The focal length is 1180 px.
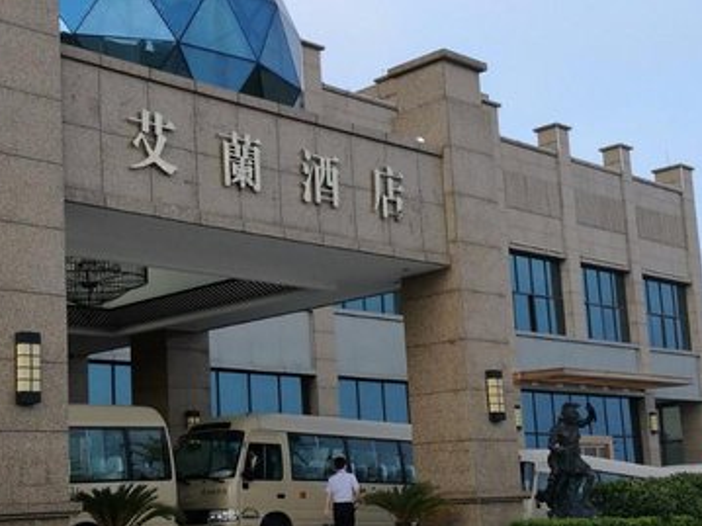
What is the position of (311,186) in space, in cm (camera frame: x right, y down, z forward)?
(-56, -106, 1653)

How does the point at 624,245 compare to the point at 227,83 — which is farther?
the point at 624,245

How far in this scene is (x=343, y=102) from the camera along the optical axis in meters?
31.3

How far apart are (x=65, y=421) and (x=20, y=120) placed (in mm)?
3371

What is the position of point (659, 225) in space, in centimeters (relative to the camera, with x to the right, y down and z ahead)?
(1082, -128, 4312)

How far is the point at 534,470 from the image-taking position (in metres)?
28.2

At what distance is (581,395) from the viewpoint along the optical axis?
39.5 metres

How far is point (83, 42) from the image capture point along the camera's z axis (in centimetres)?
1515

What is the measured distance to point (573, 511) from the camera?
19669mm

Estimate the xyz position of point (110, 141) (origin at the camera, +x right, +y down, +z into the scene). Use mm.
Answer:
(-2906, -1468, 14055)

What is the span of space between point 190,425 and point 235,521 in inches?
113

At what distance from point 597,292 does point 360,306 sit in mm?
10465

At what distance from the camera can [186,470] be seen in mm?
21566

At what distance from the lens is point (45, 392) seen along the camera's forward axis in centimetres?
1242

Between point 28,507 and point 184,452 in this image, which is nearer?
point 28,507

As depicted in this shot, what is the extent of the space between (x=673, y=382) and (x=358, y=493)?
64.4 ft

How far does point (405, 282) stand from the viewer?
19.2m

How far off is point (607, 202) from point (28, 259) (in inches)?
1212

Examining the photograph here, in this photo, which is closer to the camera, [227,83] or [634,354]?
[227,83]

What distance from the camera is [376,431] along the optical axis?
24545 mm

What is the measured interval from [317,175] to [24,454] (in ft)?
20.7

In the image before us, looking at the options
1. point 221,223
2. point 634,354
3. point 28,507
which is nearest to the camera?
point 28,507

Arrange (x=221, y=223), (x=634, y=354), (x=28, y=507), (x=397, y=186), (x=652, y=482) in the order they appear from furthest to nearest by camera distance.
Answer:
(x=634, y=354) → (x=652, y=482) → (x=397, y=186) → (x=221, y=223) → (x=28, y=507)
